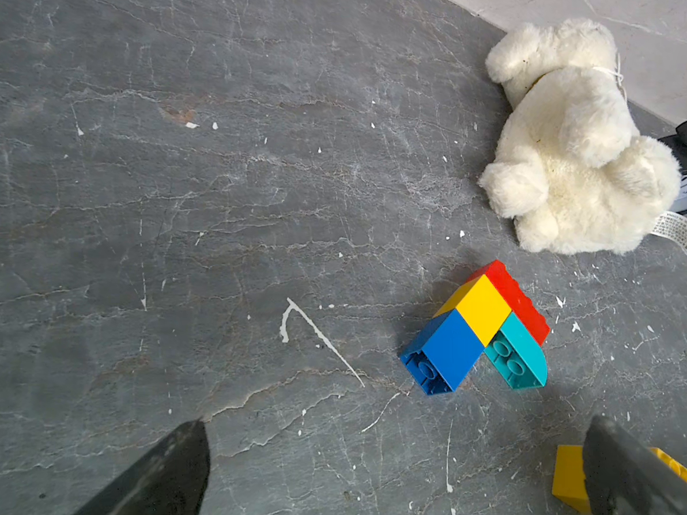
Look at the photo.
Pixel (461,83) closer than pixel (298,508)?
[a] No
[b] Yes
a
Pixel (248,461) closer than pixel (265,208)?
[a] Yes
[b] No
a
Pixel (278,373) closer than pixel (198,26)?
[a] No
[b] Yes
b
